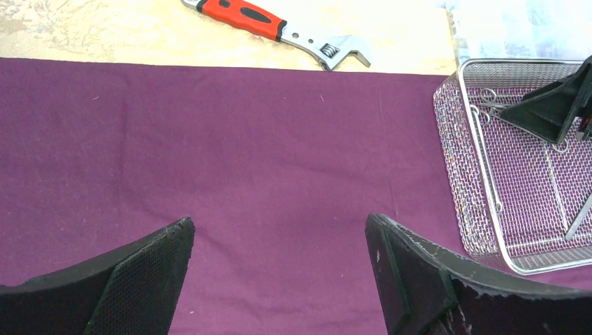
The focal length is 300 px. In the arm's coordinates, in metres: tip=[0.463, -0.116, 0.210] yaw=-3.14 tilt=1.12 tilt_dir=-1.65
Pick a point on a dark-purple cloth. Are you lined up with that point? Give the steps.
Dark-purple cloth: pixel (274, 153)
Going straight down, the gripper lands at: (261, 237)
Offset right in the picture: about 0.011 m
Offset up in the picture: about 0.097 m
Picture right, in the arm's axes = (cos(yaw), sin(yaw)) = (cos(-3.14), sin(-3.14)) = (-1.000, -0.002)
Picture up, in the arm's axes = (-sin(yaw), cos(yaw)) = (0.002, -1.000)
Move = offset right * picture right + offset up * picture up = 0.011 * (-1.000, -0.002) + 0.097 * (0.002, -1.000) = (-0.011, -0.097) m
New position = tip + move = (0.463, -0.116) + (-0.011, -0.097) = (0.452, -0.213) m
Distance to move = sqrt((-0.011)^2 + (-0.097)^2) = 0.098 m
Lined up (within 0.02 m)? 0.098 >= 0.02, so no
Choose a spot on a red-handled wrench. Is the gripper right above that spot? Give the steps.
Red-handled wrench: pixel (245, 14)
Going straight down, the gripper lands at: (261, 237)
Offset right in the picture: about -0.032 m
Offset up in the picture: about 0.269 m
Picture right, in the arm's axes = (cos(yaw), sin(yaw)) = (cos(-3.14), sin(-3.14)) = (-1.000, -0.002)
Picture up, in the arm's axes = (-sin(yaw), cos(yaw)) = (0.002, -1.000)
Move = offset right * picture right + offset up * picture up = -0.032 * (-1.000, -0.002) + 0.269 * (0.002, -1.000) = (0.033, -0.269) m
New position = tip + move = (0.463, -0.116) + (0.033, -0.269) = (0.496, -0.385) m
Distance to move = sqrt(0.033^2 + (-0.269)^2) = 0.271 m
Lined up (within 0.02 m)? 0.271 >= 0.02, so no
